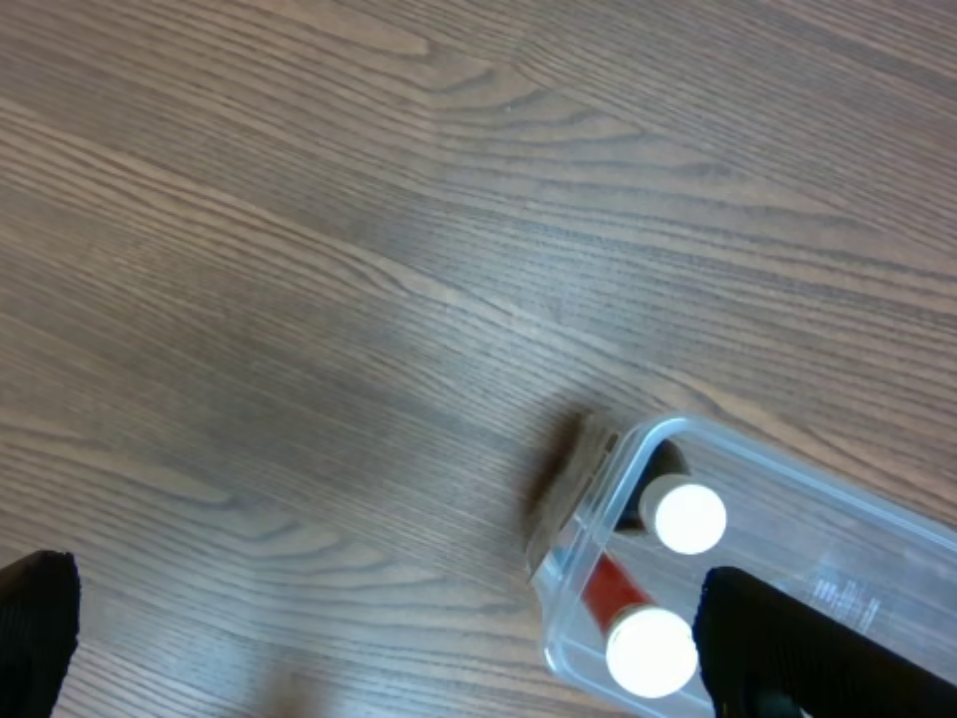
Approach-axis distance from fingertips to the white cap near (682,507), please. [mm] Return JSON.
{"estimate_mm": 141}
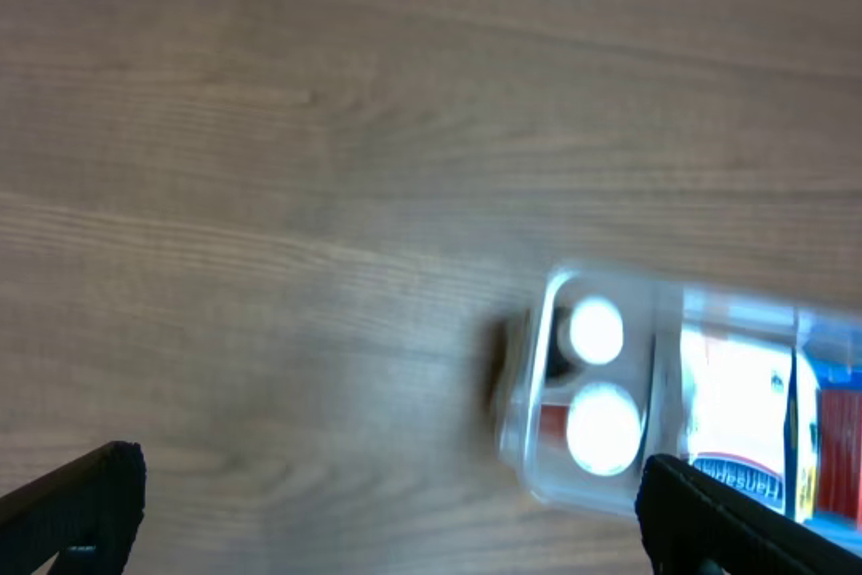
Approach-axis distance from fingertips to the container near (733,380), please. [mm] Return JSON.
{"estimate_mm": 212}
